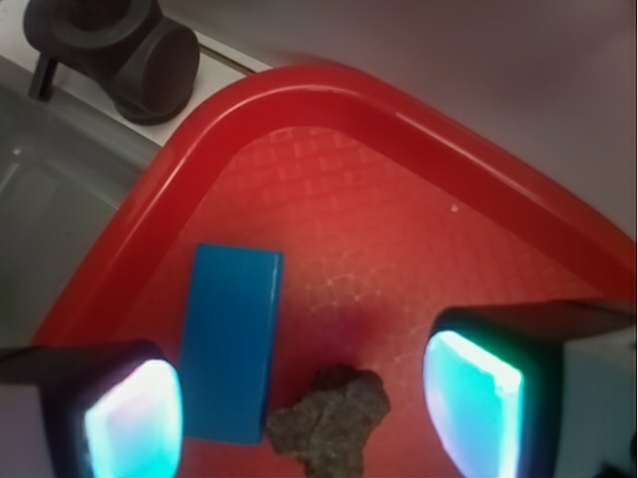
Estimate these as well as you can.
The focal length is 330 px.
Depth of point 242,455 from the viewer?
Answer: It's 11.9 centimetres away.
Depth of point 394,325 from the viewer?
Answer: It's 12.8 centimetres away.
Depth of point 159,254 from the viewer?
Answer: It's 12.9 centimetres away.
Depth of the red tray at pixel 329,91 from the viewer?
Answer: It's 12.8 centimetres away.
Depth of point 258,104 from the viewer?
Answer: It's 12.8 centimetres away.
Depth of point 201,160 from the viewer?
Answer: It's 12.8 centimetres away.
